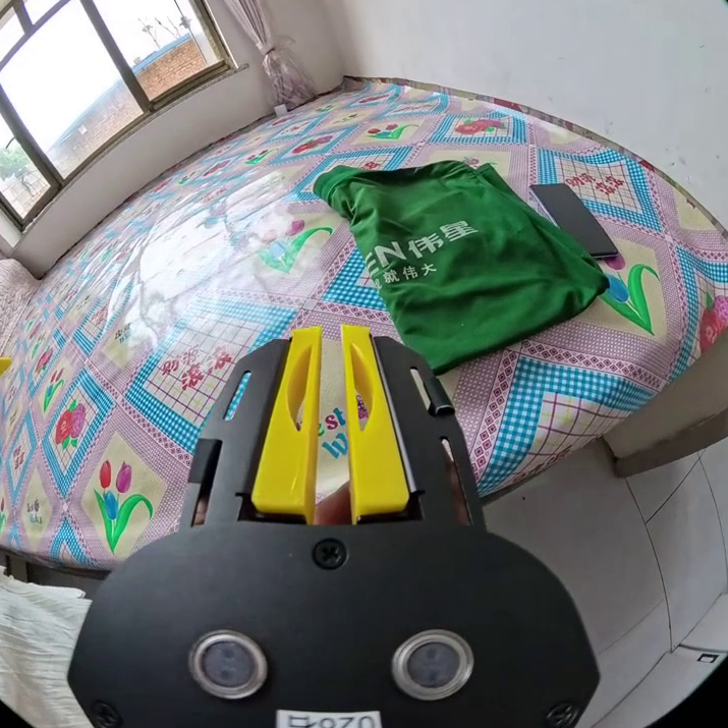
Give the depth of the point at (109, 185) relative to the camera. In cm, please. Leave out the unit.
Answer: 125.4
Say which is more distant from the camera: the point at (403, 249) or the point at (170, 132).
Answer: point at (170, 132)
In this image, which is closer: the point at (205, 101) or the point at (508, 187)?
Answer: point at (508, 187)
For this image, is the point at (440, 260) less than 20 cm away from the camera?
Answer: No
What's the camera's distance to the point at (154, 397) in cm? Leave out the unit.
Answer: 41.5
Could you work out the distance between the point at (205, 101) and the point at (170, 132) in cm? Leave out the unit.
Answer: 31.8
